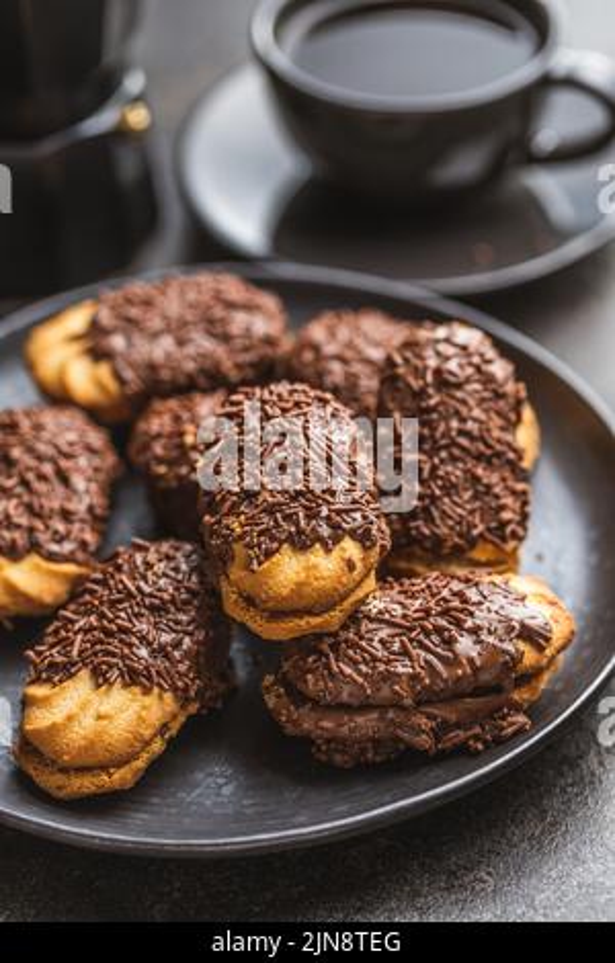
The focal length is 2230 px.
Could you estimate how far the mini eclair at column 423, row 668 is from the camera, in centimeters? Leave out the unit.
45.9
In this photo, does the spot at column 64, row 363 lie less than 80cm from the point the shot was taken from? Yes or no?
Yes.
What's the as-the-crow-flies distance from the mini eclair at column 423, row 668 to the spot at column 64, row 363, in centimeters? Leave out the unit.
13.7
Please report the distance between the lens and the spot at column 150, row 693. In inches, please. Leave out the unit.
18.2
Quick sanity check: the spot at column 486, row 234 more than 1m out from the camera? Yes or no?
No.
